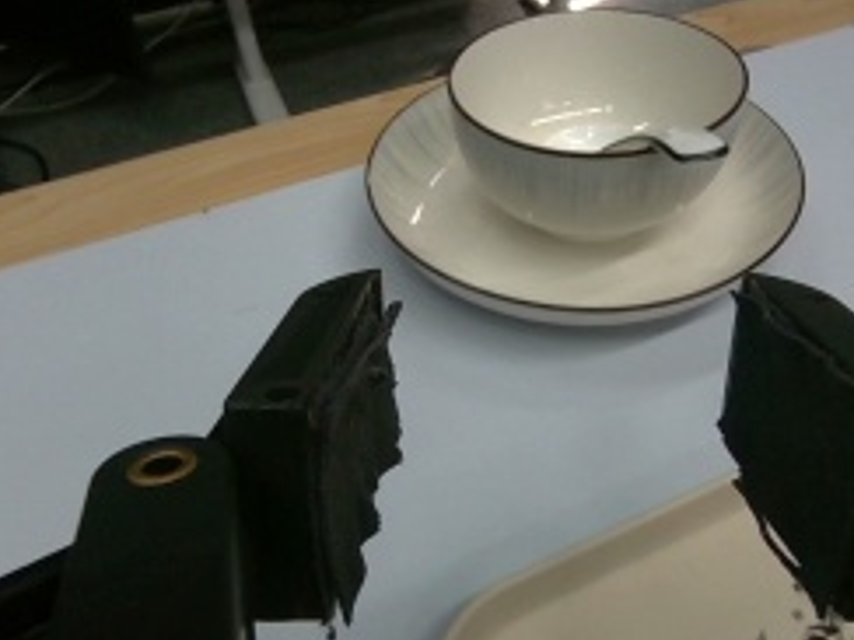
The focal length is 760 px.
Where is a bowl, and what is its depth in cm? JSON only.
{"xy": [568, 82], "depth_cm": 33.7}
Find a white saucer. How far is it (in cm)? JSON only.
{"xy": [642, 278], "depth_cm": 30.4}
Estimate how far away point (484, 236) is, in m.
0.32
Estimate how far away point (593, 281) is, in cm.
30.4
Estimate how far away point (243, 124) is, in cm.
162.8
